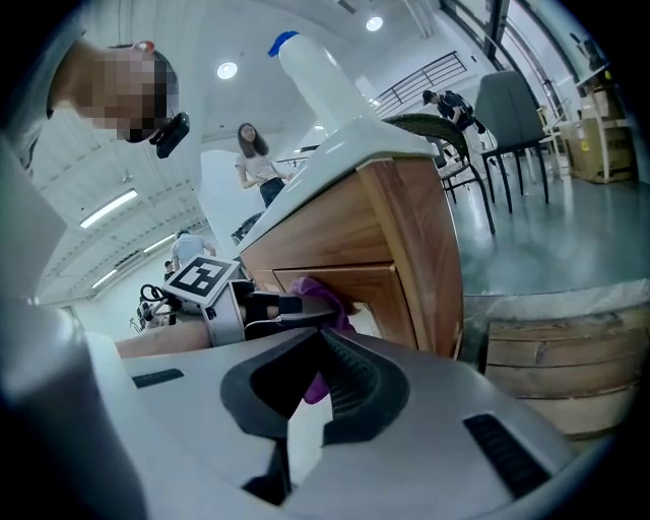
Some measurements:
From where this photo was taken, how far away is point column 430, row 207? -> About 15.6 centimetres
What is the true 3D distance from point column 288, row 244 to point column 281, row 326? -> About 11.1 centimetres
What's the straight distance from point column 430, row 207 over to point column 409, row 302? -> About 11.9 centimetres
distance from camera to point column 196, row 190? -> About 254.5 centimetres
